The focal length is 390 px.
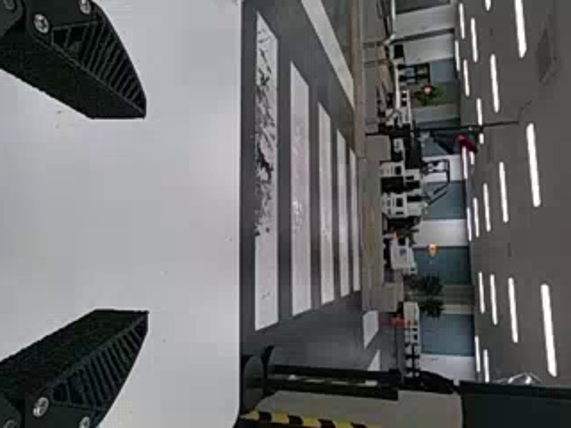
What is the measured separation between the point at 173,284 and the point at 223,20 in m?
0.487

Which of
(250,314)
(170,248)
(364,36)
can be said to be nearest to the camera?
(170,248)

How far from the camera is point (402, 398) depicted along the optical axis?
2529 millimetres

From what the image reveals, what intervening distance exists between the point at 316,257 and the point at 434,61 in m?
10.421

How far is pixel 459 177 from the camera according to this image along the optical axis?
11.755 meters

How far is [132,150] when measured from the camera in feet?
1.536

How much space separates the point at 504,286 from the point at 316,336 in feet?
21.277

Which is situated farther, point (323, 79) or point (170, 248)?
point (323, 79)

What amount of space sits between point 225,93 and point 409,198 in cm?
949.3

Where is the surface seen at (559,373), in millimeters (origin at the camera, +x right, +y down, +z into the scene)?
(3659, 2138, 5115)

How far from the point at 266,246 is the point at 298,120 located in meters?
1.415

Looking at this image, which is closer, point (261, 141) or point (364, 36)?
point (261, 141)

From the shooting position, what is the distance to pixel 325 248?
4.352 metres

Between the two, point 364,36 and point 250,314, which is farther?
point 364,36

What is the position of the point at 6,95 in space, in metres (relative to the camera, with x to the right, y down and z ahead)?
(-0.237, -0.101, 0.327)

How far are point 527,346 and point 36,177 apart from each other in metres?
8.016

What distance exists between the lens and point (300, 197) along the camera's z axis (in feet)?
11.760

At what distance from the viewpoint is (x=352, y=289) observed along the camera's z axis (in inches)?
224.45

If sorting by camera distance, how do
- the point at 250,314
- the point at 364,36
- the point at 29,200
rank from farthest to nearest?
the point at 364,36 → the point at 250,314 → the point at 29,200

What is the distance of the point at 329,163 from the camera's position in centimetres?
465.8

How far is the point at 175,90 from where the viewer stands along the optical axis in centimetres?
55.7

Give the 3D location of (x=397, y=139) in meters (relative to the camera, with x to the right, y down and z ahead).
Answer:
(2.563, -1.702, 8.878)

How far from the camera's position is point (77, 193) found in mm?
389
